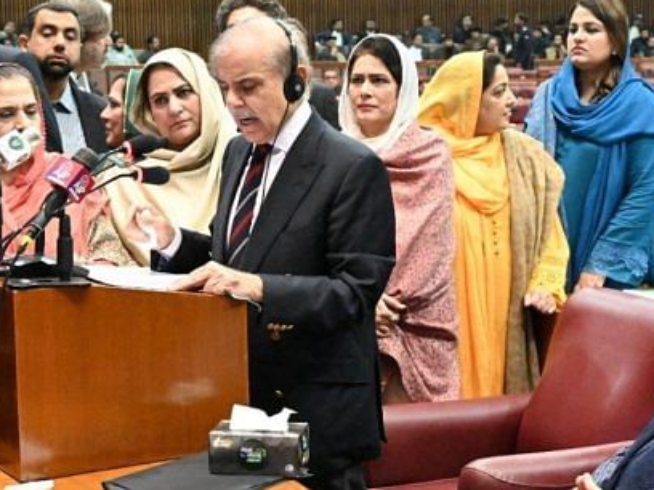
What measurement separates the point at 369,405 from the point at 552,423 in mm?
773

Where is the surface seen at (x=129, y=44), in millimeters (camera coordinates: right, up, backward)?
(-2634, 2683, -17239)

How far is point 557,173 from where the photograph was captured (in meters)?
3.41

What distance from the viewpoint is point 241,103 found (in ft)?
6.82

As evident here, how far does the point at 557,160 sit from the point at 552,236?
0.42 metres

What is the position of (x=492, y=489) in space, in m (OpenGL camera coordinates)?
(0.30, -0.45, -2.32)

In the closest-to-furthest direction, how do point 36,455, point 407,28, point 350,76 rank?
point 36,455
point 350,76
point 407,28

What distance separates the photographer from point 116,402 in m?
1.95

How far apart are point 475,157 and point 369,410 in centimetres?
134

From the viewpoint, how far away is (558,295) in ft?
10.9

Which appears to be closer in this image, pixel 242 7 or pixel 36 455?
pixel 36 455

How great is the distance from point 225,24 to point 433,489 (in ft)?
4.98

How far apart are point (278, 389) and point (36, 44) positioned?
7.42 feet

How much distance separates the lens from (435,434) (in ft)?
9.48

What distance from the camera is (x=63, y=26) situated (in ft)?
13.3

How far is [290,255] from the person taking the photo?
6.86 ft

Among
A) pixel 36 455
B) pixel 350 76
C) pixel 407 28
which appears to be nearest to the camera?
pixel 36 455

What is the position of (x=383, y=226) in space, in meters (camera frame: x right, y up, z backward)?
(0.09, 0.03, -2.12)

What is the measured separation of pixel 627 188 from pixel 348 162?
1.75 meters

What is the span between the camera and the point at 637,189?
358 centimetres

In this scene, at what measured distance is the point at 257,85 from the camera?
81.6 inches

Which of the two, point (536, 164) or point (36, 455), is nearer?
point (36, 455)

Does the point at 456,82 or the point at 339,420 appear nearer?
the point at 339,420
